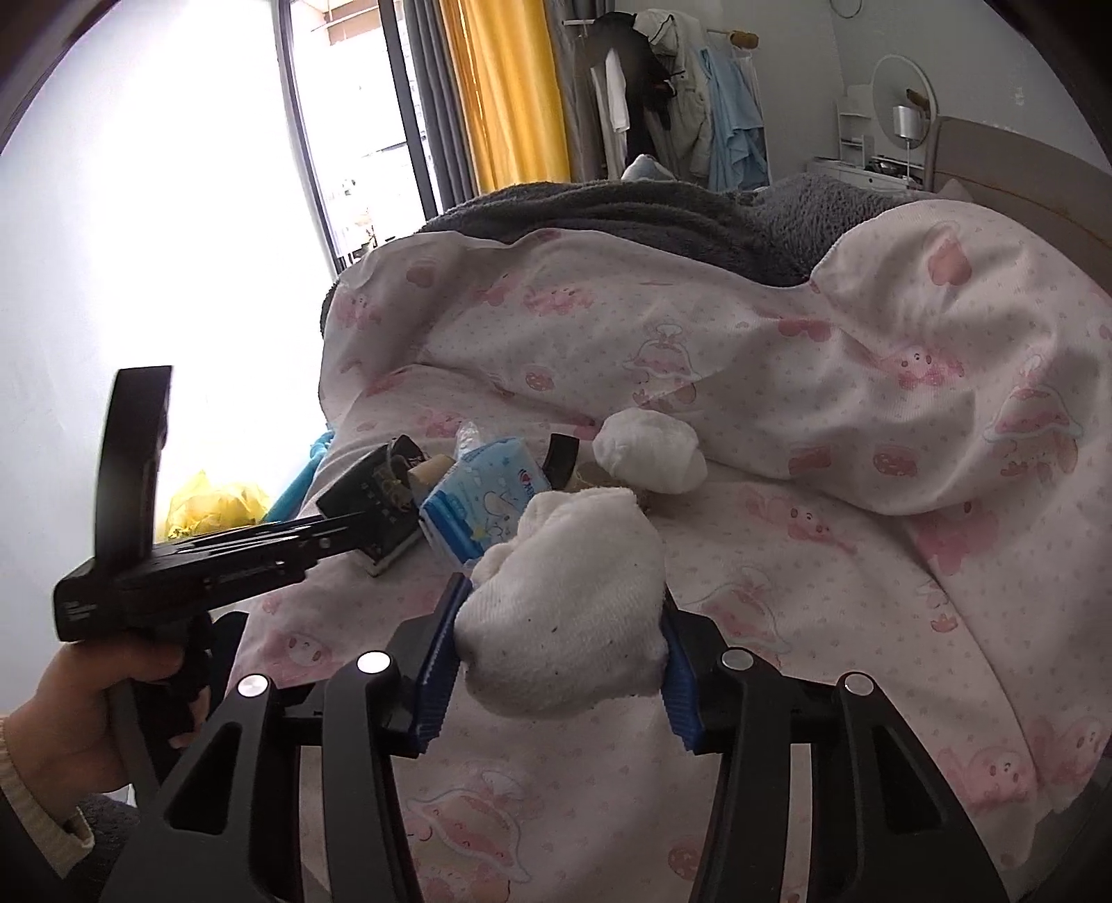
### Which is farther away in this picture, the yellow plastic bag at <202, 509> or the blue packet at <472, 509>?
the yellow plastic bag

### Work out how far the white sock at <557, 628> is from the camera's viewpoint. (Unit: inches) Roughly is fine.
4 inches

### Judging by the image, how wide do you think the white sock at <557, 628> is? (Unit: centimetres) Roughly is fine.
5 centimetres

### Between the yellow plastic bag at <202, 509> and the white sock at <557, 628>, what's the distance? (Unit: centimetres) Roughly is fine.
116 centimetres

